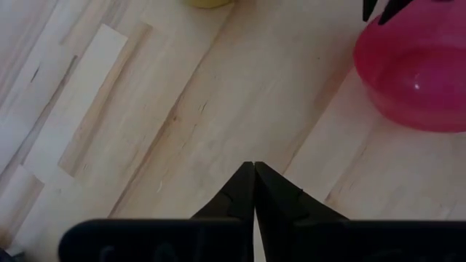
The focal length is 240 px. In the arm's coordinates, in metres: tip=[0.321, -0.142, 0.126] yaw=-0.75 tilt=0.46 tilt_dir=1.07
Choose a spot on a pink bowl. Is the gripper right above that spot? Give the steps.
Pink bowl: pixel (410, 50)
Going straight down, the gripper lands at: (261, 164)
Gap right in the picture ≈ 0.141 m
Gap up in the picture ≈ 0.105 m
Picture right, in the arm's axes = (cos(yaw), sin(yaw)) = (cos(-0.75), sin(-0.75)) = (0.732, -0.682)
Picture up, in the arm's axes = (-sin(yaw), cos(yaw)) = (0.682, 0.732)
Move = gap right * picture right + gap up * picture up = 0.141 * (0.732, -0.682) + 0.105 * (0.682, 0.732) = (0.175, -0.019) m
New position = tip + move = (0.321, -0.142) + (0.175, -0.019) = (0.496, -0.161) m
Distance to move = sqrt(0.175^2 + (-0.019)^2) = 0.176 m
Lined up (within 0.02 m)? 0.176 >= 0.02, so no
